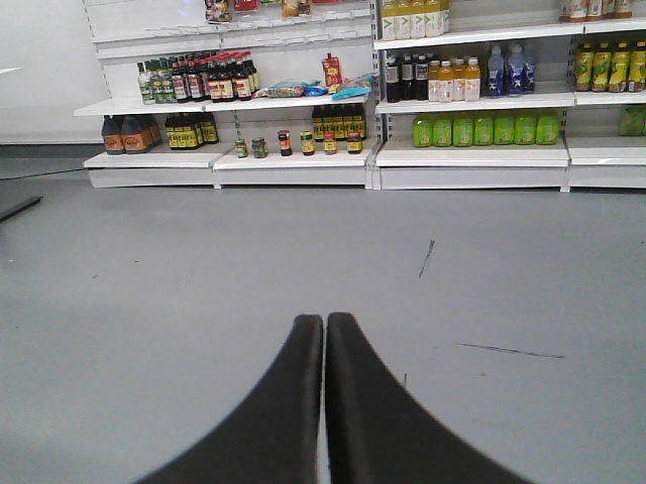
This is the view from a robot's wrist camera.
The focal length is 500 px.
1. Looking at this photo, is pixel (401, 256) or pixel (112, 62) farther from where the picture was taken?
Pixel (112, 62).
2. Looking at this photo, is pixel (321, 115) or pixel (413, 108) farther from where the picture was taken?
Pixel (321, 115).
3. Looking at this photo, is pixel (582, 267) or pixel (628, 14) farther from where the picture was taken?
Pixel (628, 14).
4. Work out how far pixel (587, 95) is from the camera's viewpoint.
2.2 metres.
